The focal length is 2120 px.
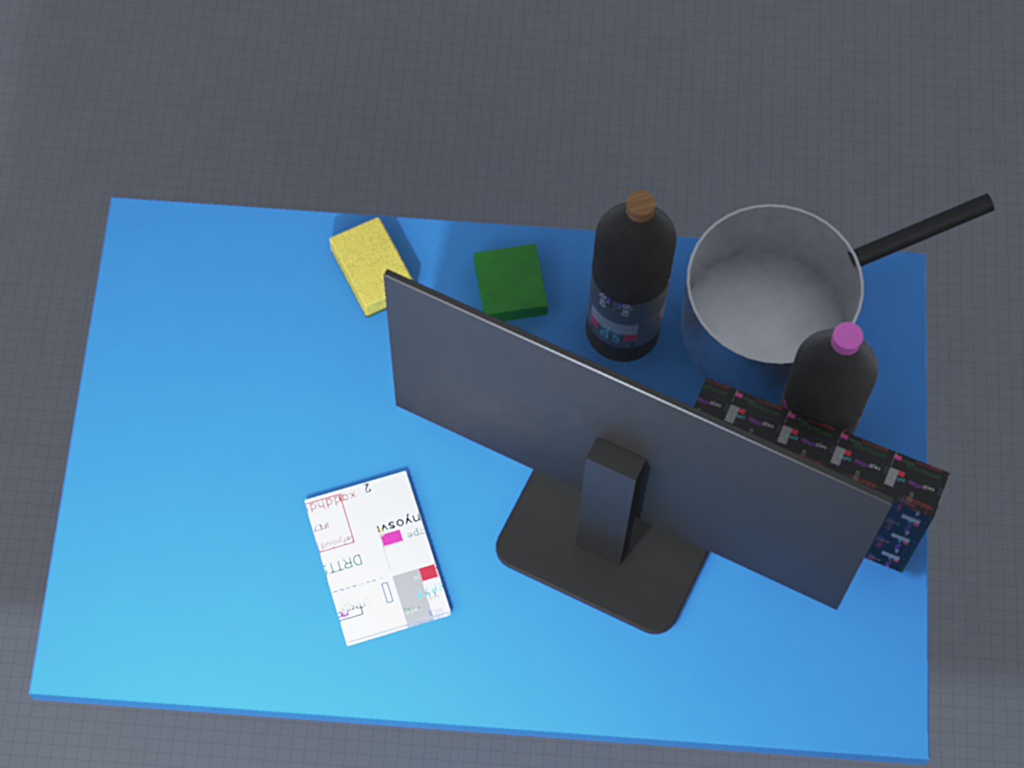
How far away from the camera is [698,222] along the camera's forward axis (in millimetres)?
3509

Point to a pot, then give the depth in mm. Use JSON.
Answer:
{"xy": [781, 288], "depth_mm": 2510}

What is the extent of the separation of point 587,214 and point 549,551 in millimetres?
1237

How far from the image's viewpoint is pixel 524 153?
11.667 feet

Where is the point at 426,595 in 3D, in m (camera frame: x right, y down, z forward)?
(-0.095, 0.234, 2.342)

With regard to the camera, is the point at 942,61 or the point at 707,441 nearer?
the point at 707,441

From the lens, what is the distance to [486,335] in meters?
2.044

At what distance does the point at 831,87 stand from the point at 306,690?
5.680 feet

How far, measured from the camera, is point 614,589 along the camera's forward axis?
2.353m

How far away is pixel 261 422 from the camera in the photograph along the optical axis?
2438 millimetres

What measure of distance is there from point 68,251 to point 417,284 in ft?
5.191

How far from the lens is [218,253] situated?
99.33 inches

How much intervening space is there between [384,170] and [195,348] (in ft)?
3.684

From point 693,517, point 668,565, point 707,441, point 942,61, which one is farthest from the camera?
point 942,61

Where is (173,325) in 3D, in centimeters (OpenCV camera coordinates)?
(-39.8, -6.9, 248.5)

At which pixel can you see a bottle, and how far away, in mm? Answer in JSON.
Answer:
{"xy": [630, 278], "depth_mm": 2272}

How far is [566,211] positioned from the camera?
3.514m

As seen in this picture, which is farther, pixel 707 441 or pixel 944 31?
pixel 944 31

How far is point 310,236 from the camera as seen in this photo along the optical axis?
8.313 feet
